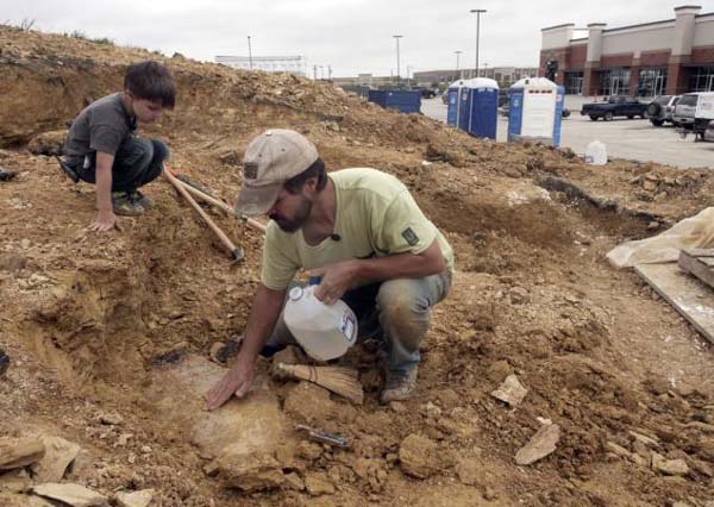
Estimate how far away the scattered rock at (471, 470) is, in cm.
235.5
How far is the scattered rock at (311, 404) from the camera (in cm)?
261.5
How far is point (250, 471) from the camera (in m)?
2.21
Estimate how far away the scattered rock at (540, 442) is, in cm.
249.4
